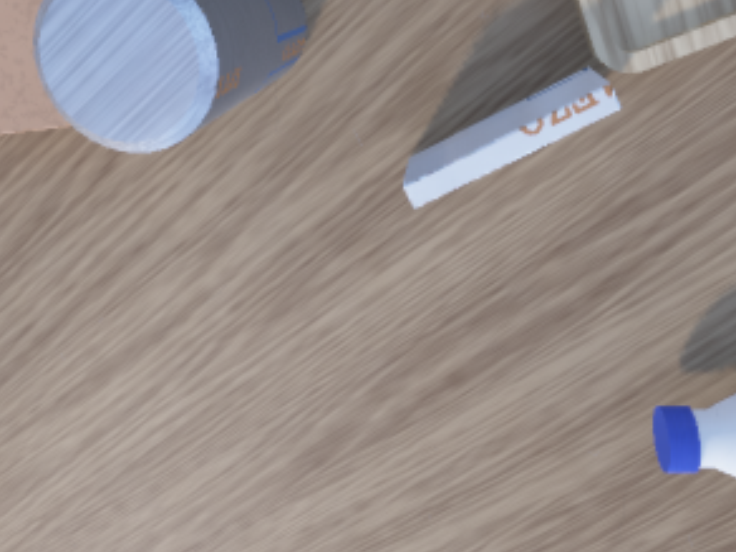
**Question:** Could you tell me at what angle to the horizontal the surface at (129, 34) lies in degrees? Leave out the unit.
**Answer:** 0

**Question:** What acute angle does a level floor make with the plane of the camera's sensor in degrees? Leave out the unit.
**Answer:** 25

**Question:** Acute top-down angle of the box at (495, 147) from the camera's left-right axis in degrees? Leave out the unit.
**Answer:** 29

